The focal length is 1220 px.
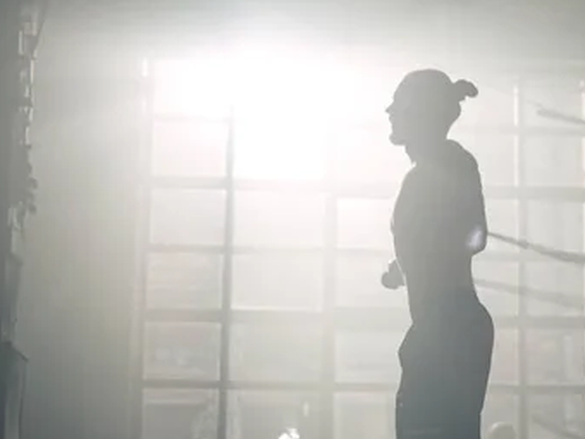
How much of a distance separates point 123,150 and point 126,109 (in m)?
0.29

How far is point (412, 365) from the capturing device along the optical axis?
11.8ft

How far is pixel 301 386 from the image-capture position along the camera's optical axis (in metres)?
8.42

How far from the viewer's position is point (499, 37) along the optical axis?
8.65 m

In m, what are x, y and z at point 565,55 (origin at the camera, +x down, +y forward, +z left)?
(-1.18, 8.75, -1.97)

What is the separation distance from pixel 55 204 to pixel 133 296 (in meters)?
1.09

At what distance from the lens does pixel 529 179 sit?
29.8 ft

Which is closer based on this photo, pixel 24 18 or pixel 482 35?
pixel 24 18

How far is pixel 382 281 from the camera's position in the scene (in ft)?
12.5

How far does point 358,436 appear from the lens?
1036 inches

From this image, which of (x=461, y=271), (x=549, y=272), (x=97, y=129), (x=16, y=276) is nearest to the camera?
(x=461, y=271)

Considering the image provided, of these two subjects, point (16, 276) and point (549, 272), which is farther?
point (549, 272)

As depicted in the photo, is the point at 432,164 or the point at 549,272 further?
the point at 549,272

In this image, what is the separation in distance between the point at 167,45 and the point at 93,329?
6.83 ft

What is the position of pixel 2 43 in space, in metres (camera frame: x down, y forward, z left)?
(-0.68, 4.81, 1.12)

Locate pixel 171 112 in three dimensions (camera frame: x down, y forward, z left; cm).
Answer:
(-75, 873, 86)

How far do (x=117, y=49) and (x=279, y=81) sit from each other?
1.19 meters

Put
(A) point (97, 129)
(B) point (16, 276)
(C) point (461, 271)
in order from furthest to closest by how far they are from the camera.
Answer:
1. (A) point (97, 129)
2. (B) point (16, 276)
3. (C) point (461, 271)

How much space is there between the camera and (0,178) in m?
4.74

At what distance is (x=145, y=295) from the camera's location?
339 inches

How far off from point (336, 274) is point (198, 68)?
5.88ft

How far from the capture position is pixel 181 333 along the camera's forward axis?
10.3m

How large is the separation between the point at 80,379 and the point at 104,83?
200cm
